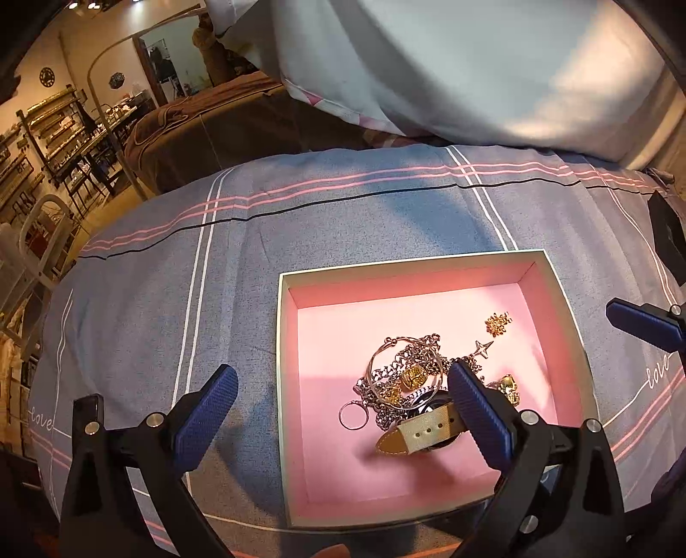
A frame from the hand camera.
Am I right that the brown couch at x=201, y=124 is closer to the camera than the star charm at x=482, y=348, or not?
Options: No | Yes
No
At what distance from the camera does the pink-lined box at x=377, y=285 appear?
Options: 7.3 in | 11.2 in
7.3 in
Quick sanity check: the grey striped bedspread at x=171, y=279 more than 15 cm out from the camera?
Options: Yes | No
Yes
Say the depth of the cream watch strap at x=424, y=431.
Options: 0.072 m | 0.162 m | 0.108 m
0.108 m
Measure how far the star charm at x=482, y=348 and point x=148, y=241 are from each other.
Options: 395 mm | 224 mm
395 mm
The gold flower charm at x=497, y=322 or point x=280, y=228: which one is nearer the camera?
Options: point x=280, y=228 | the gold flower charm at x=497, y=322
the gold flower charm at x=497, y=322
